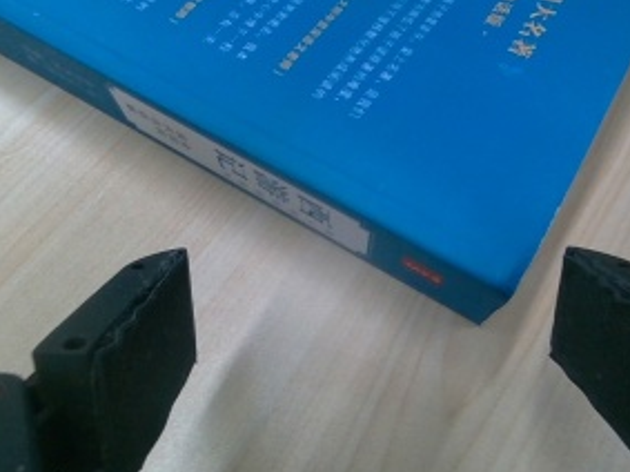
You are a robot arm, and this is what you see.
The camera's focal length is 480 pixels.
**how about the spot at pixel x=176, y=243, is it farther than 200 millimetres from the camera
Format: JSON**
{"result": false}

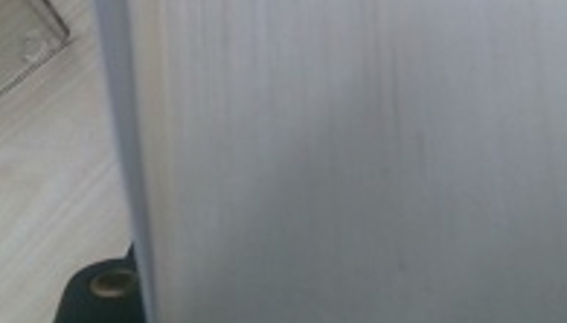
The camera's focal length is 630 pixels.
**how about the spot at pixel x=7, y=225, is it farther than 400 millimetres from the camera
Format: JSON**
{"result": false}

